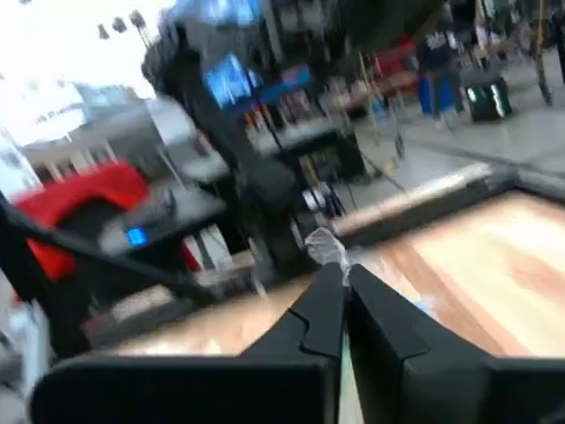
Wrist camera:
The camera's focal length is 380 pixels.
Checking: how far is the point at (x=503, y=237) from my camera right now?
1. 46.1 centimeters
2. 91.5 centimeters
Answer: 1
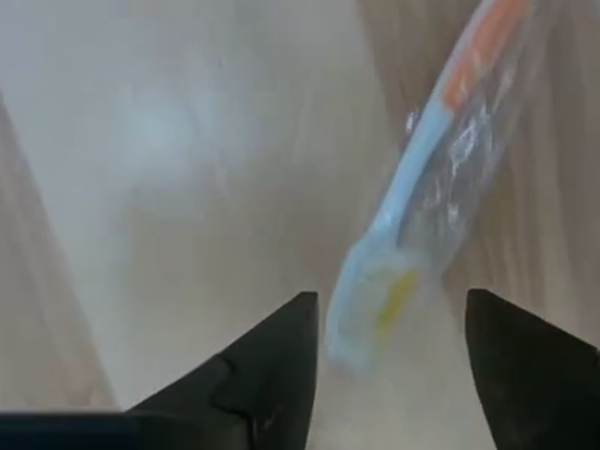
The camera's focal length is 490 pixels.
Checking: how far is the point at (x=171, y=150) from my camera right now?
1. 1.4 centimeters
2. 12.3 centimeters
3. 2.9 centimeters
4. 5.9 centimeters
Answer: 2
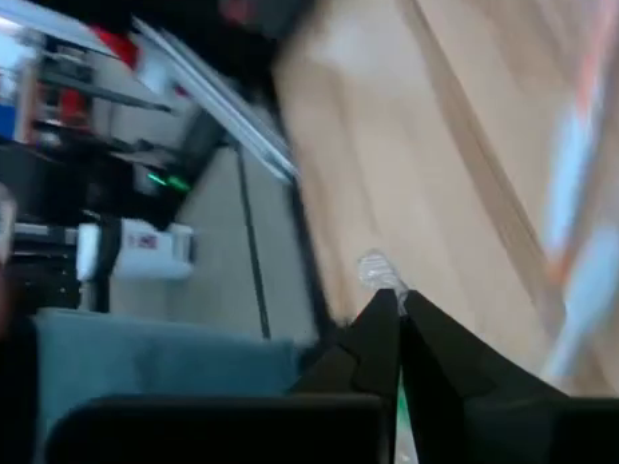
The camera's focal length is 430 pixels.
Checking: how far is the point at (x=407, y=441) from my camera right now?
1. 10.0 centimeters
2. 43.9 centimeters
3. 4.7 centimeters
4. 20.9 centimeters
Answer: 4
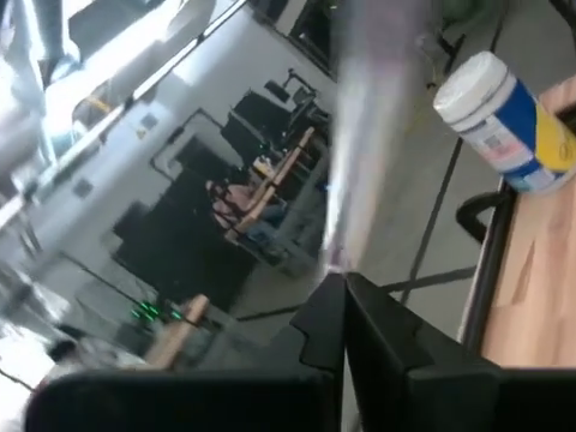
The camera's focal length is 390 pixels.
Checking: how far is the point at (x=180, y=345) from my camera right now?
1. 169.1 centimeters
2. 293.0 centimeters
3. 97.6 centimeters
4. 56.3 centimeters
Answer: 2
